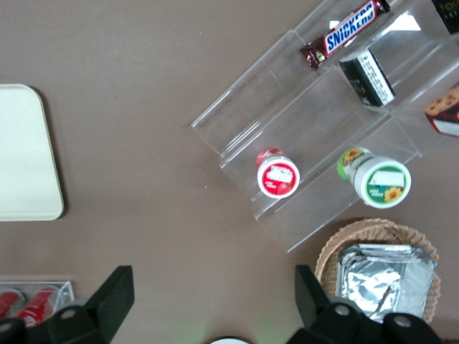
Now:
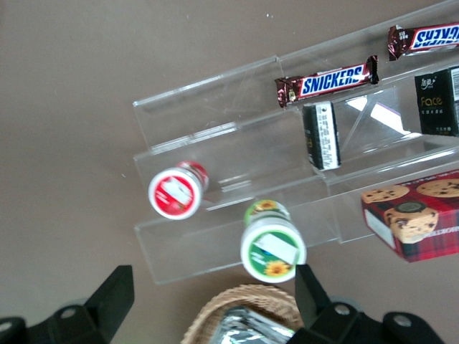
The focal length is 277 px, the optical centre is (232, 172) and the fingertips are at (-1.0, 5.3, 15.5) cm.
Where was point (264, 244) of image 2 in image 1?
[377, 180]
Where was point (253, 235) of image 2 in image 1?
[365, 178]
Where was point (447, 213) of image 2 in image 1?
out of view
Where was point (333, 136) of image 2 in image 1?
[381, 75]
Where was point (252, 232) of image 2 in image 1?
[364, 176]
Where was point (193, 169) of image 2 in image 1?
[275, 153]
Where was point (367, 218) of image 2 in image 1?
[438, 127]
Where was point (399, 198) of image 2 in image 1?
out of view
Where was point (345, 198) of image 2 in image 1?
[408, 119]
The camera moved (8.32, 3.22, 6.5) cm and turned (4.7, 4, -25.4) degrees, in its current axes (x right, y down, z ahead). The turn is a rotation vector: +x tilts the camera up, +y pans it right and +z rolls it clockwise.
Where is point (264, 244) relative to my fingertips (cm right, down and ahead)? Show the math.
In image 1: (377, 180)
Lens distortion: small
With the camera's turn undone = (377, 180) rotated by (-4.7, -4, 25.4) degrees = (334, 258)
Parallax in x = 334 - 264 = 70 px
Pixels from centre = 334 - 232 = 102 px
Depth = (focal length · move right - pixels from centre · move ahead) / parallax = (277 · 8.32 - 102 · 6.5) / 70 = (2304.64 - 663) / 70 = 1641.64 / 70 = 23.5 cm
Right of the camera = (x - centre x) · depth / focal length = (264 - 232) · 23.5 / 277 = 2.7 cm
Down from the camera = (y - centre y) · depth / focal length = (244 - 172) · 23.5 / 277 = 6.1 cm
Offset = (right, down, depth) - fingertips = (2.7, 6.1, 23.5) - (-1.0, 5.3, 15.5) = (3.7, 0.8, 8.0) cm
If I closed now, would that point be between the fingertips? no
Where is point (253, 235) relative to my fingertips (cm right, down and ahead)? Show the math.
In image 1: (365, 178)
Lens distortion: small
With the camera's turn undone = (365, 178) rotated by (-4.7, -4, 25.4) degrees = (324, 251)
Parallax in x = 324 - 253 = 71 px
Pixels from centre = 324 - 232 = 92 px
Depth = (focal length · move right - pixels from centre · move ahead) / parallax = (277 · 8.32 - 92 · 6.5) / 71 = (2304.64 - 598) / 71 = 1706.64 / 71 = 24.0 cm
Right of the camera = (x - centre x) · depth / focal length = (253 - 232) · 24.0 / 277 = 1.8 cm
Down from the camera = (y - centre y) · depth / focal length = (235 - 172) · 24.0 / 277 = 5.5 cm
Offset = (right, down, depth) - fingertips = (1.8, 5.5, 24.0) - (-1.0, 5.3, 15.5) = (2.8, 0.2, 8.5) cm
If I closed now, would that point be between the fingertips? no
